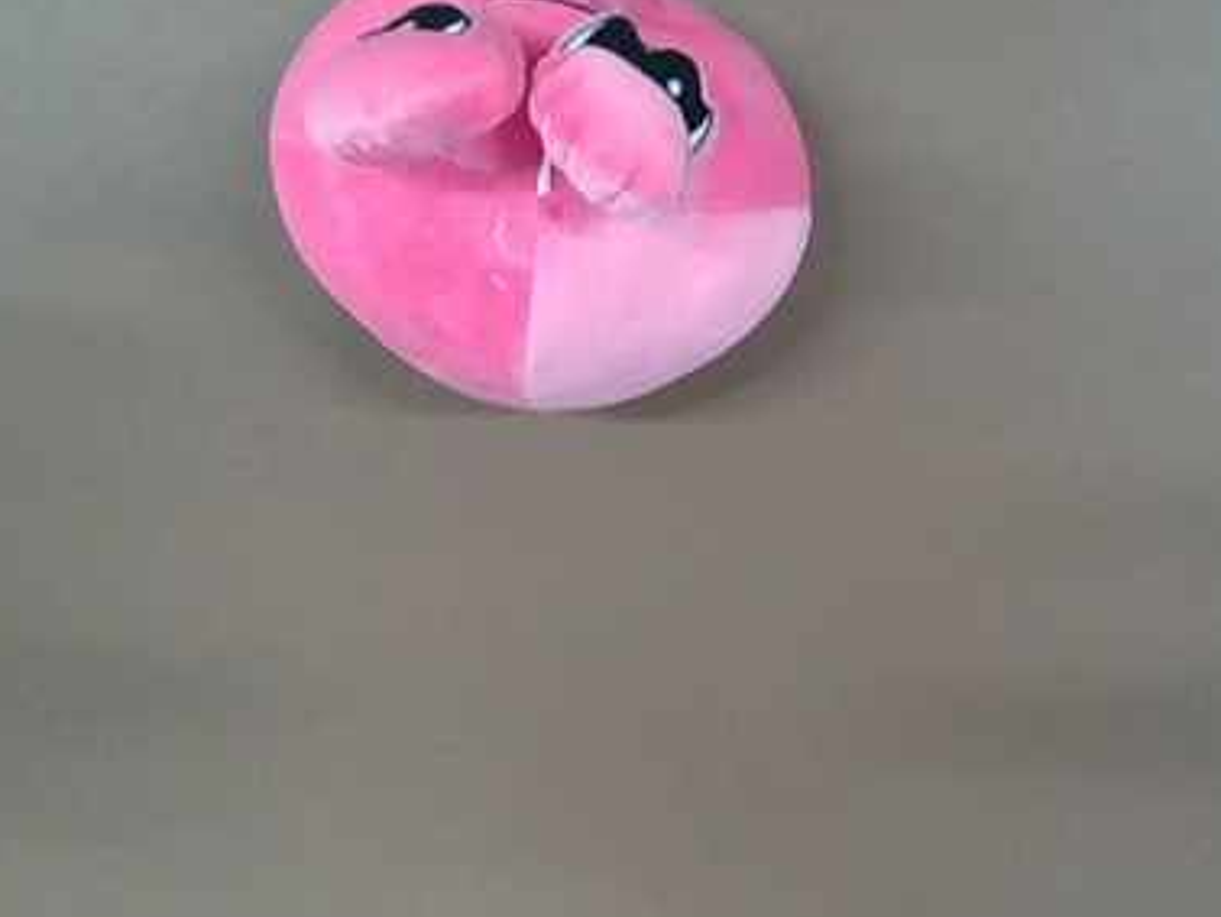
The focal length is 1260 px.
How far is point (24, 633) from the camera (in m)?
0.58
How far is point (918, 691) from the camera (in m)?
0.59
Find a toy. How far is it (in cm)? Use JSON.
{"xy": [545, 170], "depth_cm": 36.8}
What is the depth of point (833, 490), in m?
0.55
